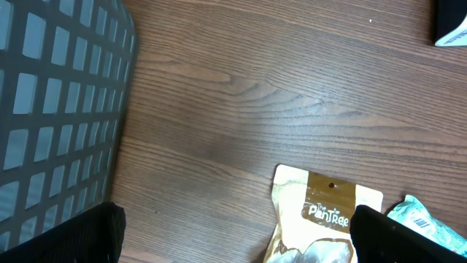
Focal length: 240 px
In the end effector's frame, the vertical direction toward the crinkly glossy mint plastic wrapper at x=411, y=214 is down.
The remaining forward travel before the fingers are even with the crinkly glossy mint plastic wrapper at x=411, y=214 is 17 cm.
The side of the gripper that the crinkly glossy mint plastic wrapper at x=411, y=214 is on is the right.
